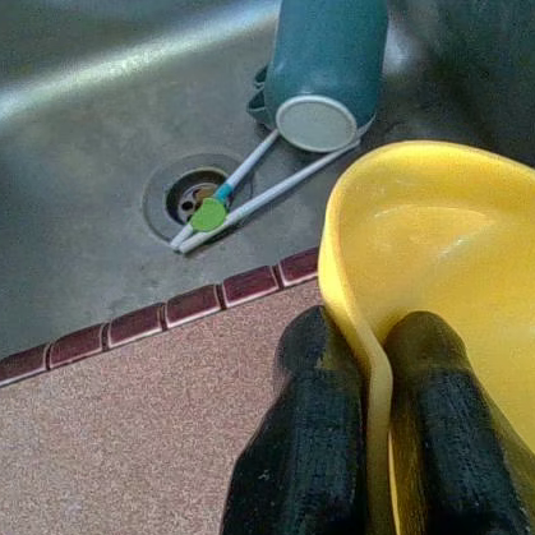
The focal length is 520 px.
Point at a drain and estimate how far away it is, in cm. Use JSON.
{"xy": [176, 190], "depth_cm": 38.7}
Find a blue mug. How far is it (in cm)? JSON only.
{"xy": [318, 86], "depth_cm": 31.4}
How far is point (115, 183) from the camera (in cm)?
39.5
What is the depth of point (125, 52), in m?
0.400
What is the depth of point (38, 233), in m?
0.380
